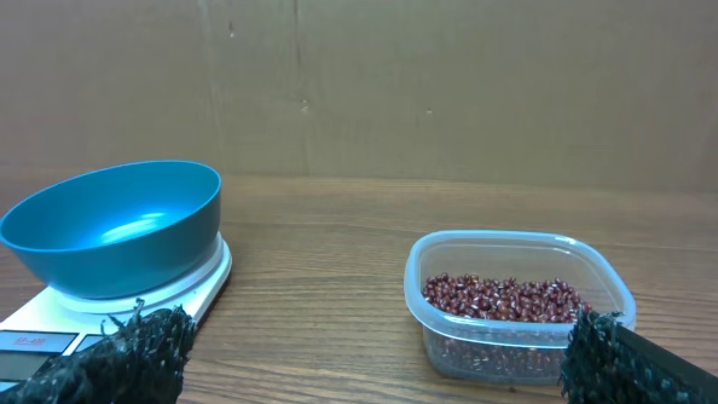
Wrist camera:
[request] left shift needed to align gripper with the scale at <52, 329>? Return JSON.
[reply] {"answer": true}
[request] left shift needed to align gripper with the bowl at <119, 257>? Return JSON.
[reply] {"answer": true}
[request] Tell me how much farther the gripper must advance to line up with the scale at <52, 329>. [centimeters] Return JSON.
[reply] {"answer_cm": 16}
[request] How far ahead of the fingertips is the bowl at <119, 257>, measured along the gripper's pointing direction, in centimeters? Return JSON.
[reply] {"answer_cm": 17}
